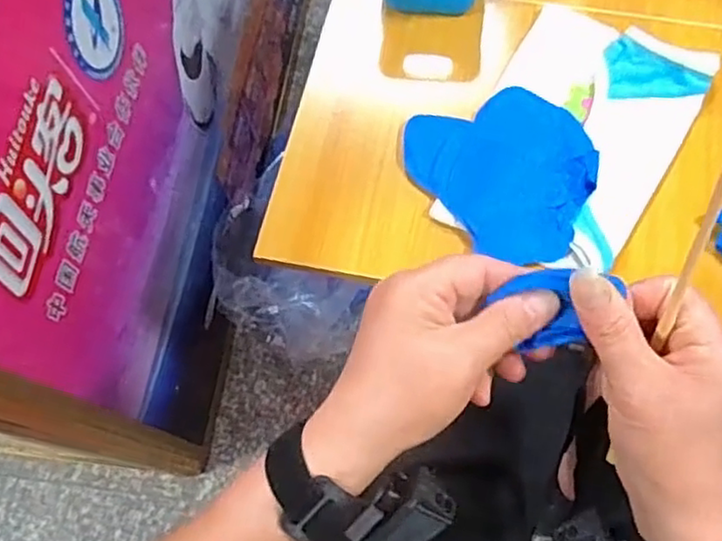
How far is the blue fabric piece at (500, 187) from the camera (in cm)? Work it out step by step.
Edge pixels: (403, 164), (598, 164)
True size: about 15.9 cm
Apparent size = 598 - 403 = 195 px
Focal length: about 660 px
Depth = focal length * true size / apparent size = 660 * 15.9 / 195 = 53.8 cm
